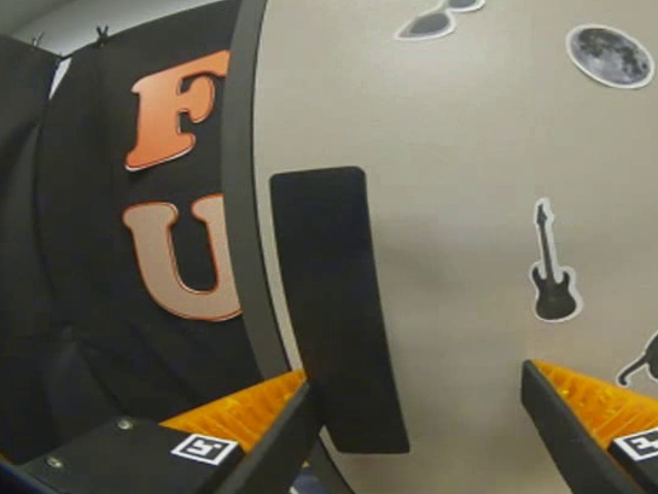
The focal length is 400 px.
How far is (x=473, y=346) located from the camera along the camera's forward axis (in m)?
0.150

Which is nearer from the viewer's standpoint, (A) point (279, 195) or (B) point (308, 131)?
(A) point (279, 195)

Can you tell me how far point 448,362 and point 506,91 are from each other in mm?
139

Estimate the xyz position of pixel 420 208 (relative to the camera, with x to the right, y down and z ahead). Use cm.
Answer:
(3.8, -1.8, 15.4)

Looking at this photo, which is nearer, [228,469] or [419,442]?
[228,469]

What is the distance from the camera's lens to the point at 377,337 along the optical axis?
0.120 metres

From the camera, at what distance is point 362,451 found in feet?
0.435

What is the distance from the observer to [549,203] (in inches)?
5.43

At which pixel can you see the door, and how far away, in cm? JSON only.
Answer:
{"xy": [491, 143], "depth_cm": 14.4}

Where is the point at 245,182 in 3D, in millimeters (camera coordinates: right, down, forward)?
(-39, -33, 174)

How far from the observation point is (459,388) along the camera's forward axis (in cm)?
15.3

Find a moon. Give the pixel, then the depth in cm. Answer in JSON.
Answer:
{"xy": [611, 54], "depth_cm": 12.4}

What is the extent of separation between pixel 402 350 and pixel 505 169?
98mm

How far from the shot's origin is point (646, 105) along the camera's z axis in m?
0.120

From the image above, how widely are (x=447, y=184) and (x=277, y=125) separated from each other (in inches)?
3.29

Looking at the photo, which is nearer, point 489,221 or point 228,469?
point 228,469

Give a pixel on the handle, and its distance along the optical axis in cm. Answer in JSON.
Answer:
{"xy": [337, 309], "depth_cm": 12.1}

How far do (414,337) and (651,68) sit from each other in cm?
18.8

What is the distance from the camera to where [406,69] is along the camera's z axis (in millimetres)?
154

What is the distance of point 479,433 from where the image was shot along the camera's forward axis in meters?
0.151

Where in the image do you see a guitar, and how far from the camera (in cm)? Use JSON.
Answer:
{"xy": [548, 261], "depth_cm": 13.9}
